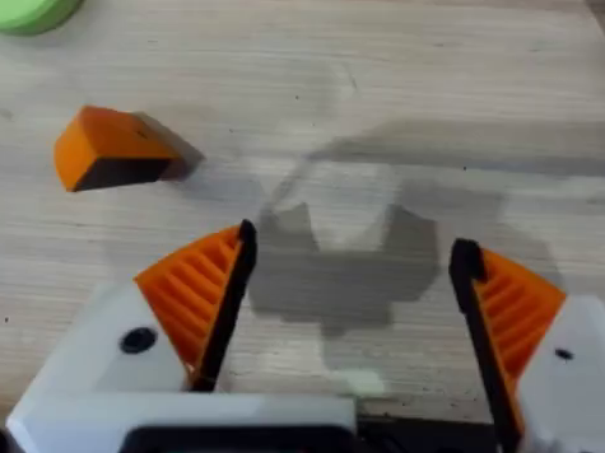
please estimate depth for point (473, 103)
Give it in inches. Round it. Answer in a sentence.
The distance from the camera to point (473, 103) is 10 in.
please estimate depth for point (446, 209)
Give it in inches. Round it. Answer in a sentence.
The distance from the camera to point (446, 209) is 10 in.
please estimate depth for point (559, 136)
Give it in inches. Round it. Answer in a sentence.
The distance from the camera to point (559, 136) is 10 in.
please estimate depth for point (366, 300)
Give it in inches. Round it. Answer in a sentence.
The distance from the camera to point (366, 300) is 11 in.
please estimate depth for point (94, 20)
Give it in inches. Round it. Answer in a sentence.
The distance from the camera to point (94, 20) is 11 in.
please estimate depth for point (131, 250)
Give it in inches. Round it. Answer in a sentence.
The distance from the camera to point (131, 250) is 11 in.
